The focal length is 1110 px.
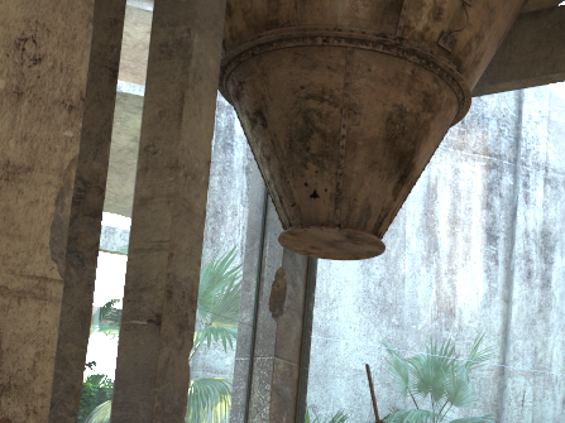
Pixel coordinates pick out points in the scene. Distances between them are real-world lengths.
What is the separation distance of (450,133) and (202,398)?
64.0ft

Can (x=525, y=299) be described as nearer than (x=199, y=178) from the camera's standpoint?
No

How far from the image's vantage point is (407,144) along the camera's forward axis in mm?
8412

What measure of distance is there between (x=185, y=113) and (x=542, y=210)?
5195 centimetres

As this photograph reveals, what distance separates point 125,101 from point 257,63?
1528 inches

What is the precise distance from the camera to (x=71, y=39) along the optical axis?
17.1 ft

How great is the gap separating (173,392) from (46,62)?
2.13 m

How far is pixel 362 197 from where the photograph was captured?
8.32 m

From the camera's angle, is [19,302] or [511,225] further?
[511,225]

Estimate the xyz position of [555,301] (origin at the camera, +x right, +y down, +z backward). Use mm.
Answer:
(13774, 4390, -55459)

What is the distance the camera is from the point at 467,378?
171 ft

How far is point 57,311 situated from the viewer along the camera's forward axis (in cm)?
487

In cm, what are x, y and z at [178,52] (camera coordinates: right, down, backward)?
(-60, -92, -699)

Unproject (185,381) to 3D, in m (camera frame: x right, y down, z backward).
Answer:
(-0.58, 1.00, -6.55)

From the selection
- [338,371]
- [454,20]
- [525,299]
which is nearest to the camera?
[454,20]

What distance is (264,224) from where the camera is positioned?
37.2 ft

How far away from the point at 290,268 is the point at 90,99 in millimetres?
3033

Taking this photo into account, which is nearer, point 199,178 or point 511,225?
point 199,178

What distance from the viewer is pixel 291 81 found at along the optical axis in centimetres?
829

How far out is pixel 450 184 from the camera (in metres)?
54.8

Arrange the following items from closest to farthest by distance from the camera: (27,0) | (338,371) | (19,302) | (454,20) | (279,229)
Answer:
(19,302) < (27,0) < (454,20) < (279,229) < (338,371)

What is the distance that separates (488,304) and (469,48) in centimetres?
4659

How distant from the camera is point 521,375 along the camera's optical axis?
54.0 meters
